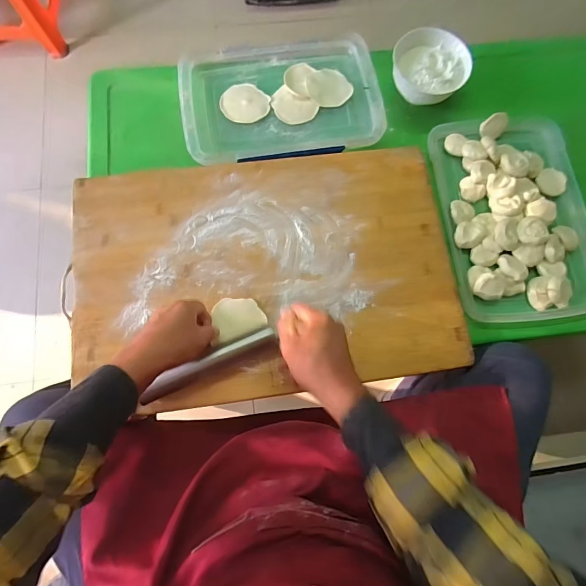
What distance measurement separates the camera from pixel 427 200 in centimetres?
61.8

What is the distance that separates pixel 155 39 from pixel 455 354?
1486 mm

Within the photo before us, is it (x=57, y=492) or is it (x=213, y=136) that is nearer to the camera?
(x=57, y=492)

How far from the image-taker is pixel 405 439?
1.196ft

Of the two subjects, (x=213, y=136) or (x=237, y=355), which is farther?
(x=213, y=136)

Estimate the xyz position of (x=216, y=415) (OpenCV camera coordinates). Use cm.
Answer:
(-17.8, 28.7, 86.2)

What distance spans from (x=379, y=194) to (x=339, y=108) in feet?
0.649

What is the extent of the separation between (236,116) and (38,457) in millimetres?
591

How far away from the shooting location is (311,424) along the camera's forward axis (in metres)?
0.578

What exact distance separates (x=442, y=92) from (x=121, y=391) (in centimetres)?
66.9

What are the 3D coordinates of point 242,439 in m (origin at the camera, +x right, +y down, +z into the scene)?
(-0.076, 0.219, 0.550)

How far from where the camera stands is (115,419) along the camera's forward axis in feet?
1.193

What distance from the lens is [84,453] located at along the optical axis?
324 mm

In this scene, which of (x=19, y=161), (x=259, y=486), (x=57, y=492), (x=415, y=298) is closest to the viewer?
(x=57, y=492)

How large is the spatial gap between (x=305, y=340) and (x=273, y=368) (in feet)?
0.434

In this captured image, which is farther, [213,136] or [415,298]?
[213,136]

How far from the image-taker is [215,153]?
0.636 meters

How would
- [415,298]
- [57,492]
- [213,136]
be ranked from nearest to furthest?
[57,492], [415,298], [213,136]

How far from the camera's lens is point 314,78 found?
2.216ft

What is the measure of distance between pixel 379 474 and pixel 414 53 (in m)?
0.689

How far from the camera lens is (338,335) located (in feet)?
1.472

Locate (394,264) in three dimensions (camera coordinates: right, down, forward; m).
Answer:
(0.164, -0.045, 0.595)

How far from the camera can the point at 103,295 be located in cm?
55.1
